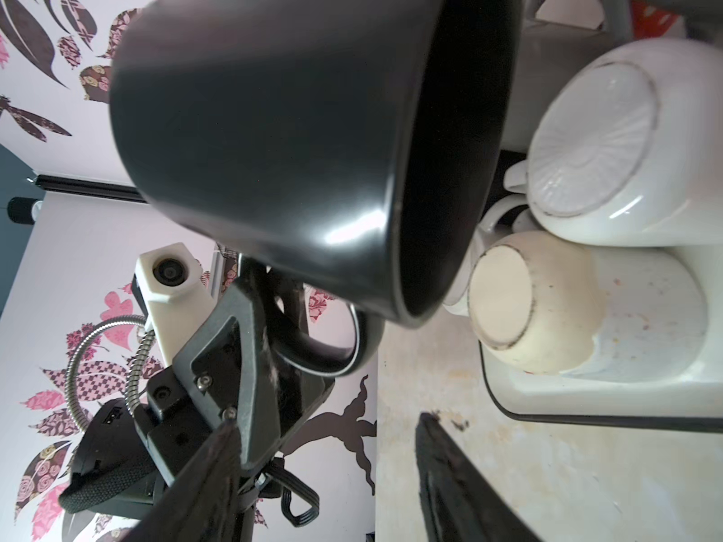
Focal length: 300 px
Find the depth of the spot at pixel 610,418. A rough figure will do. 23 cm.
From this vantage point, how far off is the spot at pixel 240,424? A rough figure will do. 14 cm.
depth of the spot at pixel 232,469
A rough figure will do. 8 cm.
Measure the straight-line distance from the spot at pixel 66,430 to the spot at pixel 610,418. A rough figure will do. 96 cm.
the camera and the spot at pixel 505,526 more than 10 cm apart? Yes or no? No.
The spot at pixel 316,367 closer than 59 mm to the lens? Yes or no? No.
